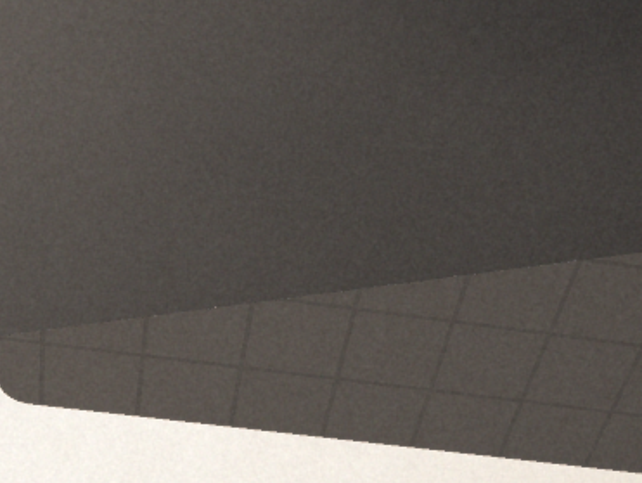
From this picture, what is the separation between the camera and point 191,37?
20.2 centimetres

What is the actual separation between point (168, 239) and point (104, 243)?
1.5 cm

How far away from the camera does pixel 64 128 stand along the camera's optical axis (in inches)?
8.51

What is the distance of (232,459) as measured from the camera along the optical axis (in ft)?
1.351

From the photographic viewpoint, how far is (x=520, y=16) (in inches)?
7.82

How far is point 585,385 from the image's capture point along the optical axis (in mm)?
384

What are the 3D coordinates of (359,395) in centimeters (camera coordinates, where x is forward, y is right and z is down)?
(38.8, 1.4, 5.7)

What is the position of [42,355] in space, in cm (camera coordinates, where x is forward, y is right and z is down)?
(37.6, -9.9, 4.1)

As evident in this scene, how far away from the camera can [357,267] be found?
0.786 ft

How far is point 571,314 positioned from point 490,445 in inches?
2.87

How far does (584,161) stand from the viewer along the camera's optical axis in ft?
0.723

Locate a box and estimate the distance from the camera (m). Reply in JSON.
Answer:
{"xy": [295, 21], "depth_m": 0.200}

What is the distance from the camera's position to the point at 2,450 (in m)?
0.409
